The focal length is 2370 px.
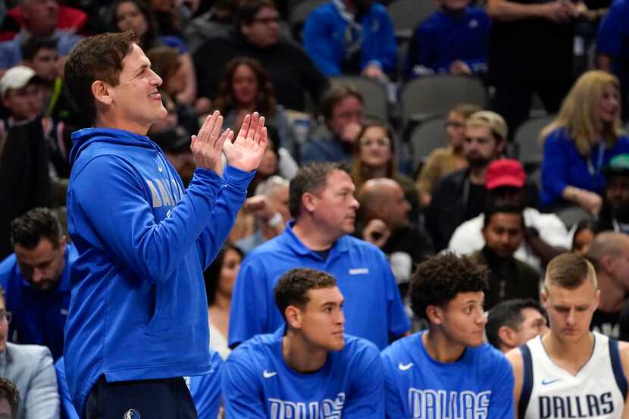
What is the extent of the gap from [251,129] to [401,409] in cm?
390

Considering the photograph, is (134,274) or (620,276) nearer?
(134,274)

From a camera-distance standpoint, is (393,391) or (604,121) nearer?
(393,391)

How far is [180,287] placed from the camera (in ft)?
20.6

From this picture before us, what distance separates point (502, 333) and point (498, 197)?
376cm

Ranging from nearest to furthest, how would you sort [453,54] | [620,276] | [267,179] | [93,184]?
[93,184]
[620,276]
[267,179]
[453,54]

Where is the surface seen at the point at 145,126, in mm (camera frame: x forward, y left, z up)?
(6543, 467, 228)

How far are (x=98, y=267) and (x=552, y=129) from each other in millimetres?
11197

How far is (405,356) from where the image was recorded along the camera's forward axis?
10375 mm

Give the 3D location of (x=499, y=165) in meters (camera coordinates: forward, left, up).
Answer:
(15.53, -1.21, 0.29)

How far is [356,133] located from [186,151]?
1.90 metres

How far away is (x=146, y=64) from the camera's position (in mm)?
6484

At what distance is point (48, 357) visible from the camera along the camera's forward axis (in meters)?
10.1

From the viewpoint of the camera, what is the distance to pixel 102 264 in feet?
20.4

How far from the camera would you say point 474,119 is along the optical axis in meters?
16.7

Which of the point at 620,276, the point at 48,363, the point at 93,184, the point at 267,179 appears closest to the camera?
the point at 93,184

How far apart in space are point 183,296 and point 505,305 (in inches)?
228

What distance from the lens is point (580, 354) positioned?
10.6 meters

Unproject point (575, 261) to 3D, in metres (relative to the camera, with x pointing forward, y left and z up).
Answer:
(10.52, -1.16, -0.23)

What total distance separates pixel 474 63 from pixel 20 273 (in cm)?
990

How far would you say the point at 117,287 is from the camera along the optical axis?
6.15 meters

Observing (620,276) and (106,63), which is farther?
(620,276)

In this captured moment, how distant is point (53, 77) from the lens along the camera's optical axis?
18.2 m
